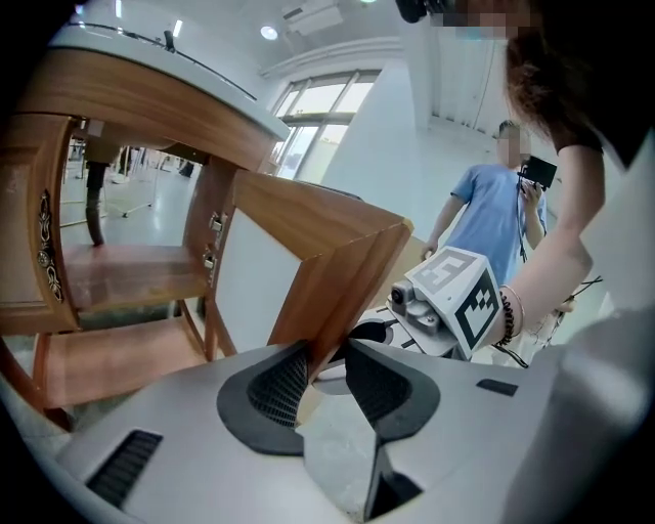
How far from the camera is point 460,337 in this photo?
0.089 m

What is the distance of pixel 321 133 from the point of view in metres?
2.948

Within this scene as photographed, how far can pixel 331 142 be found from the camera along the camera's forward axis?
2.855 meters

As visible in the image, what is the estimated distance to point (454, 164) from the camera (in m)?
1.596

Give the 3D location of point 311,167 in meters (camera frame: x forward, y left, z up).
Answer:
(3.086, 0.317, 2.136)

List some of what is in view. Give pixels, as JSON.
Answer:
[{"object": "cabinet shelf", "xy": [114, 275]}]

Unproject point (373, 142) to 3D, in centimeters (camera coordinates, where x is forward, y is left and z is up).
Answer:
(214.0, -78.3, 202.6)

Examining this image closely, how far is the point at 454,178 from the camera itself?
1.629 meters

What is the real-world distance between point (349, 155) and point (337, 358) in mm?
2987

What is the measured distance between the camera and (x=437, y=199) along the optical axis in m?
1.781

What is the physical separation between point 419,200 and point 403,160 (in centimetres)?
68.9

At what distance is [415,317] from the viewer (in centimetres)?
12.8

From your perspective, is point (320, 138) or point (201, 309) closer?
point (201, 309)

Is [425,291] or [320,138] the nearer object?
[425,291]

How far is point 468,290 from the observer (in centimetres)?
9.1

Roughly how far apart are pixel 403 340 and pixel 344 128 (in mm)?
3943

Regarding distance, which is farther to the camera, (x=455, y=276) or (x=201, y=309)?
(x=201, y=309)

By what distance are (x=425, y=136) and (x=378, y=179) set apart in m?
1.059
